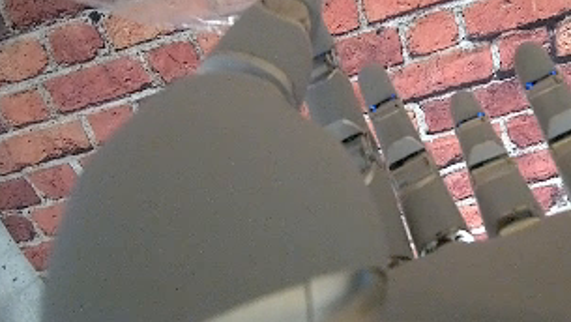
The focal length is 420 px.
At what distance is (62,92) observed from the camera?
84.4 centimetres

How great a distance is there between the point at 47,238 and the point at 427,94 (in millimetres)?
801

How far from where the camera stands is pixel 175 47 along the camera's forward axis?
766mm

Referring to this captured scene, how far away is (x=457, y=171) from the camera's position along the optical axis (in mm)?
728

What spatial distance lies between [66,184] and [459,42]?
769 mm

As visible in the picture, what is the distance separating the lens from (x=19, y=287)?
3.579 feet

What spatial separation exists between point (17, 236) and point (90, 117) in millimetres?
313

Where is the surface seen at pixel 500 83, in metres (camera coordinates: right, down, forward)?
(0.369, -0.123, 0.647)

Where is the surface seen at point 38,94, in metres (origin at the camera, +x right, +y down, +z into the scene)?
(-0.411, -0.109, 0.855)

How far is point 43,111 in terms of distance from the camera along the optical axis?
2.840ft

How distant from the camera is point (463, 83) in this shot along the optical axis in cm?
66.3

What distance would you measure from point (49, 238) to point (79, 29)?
1.353 ft

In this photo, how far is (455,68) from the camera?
657 millimetres

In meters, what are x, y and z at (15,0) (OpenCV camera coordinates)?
(-0.420, -0.242, 0.802)

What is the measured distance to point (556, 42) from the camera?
1.972ft

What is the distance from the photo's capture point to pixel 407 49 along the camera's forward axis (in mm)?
667
